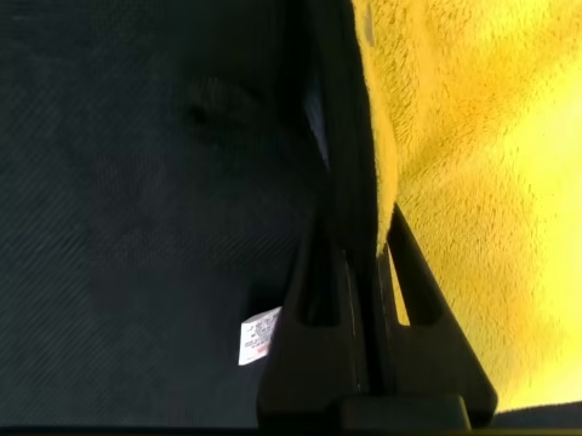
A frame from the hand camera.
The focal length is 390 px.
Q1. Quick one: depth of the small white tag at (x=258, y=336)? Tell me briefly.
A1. Maybe 5.7 inches.

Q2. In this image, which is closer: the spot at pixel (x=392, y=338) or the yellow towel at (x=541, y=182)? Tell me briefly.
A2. The spot at pixel (x=392, y=338) is the nearer one.

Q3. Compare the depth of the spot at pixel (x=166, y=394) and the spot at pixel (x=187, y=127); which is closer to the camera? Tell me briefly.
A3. The spot at pixel (x=187, y=127) is nearer.

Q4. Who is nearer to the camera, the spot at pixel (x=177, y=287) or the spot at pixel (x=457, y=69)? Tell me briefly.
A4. Going with the spot at pixel (x=457, y=69).

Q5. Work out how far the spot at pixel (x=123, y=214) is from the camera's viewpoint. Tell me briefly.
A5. About 5.0 inches.

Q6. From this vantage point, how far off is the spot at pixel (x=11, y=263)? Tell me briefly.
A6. It's roughly 5.1 inches from the lens.

